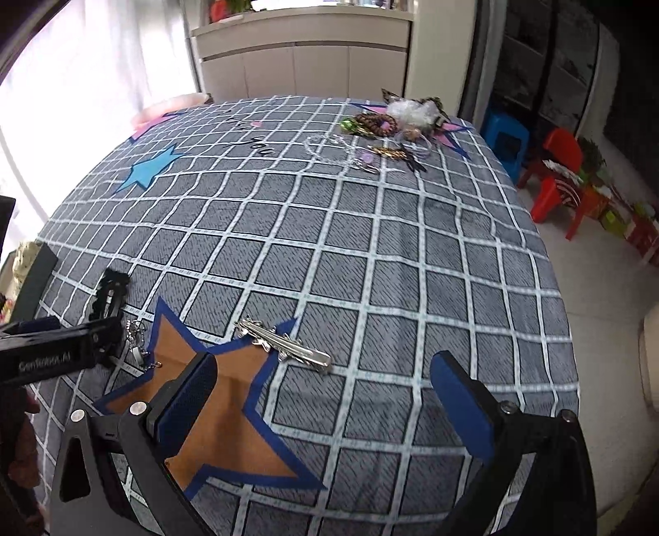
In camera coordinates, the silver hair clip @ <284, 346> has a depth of 14 centimeters.
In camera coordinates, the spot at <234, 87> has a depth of 109 centimeters.
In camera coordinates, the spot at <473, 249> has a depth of 19 centimeters.
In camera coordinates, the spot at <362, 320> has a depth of 16 centimeters.
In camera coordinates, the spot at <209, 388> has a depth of 10 centimeters.
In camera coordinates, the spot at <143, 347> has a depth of 14 centimeters.
